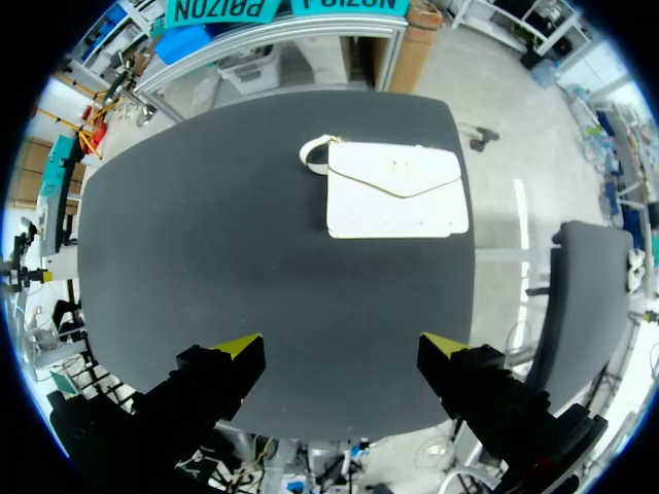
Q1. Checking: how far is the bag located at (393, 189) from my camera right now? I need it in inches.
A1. 10.5 inches

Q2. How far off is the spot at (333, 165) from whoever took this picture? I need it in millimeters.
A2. 266 millimeters

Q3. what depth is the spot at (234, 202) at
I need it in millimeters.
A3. 328 millimeters

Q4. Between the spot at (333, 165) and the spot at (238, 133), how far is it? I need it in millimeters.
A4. 223 millimeters

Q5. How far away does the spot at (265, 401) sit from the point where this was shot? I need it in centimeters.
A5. 32.5 centimeters

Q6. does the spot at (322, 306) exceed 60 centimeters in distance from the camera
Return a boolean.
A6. False

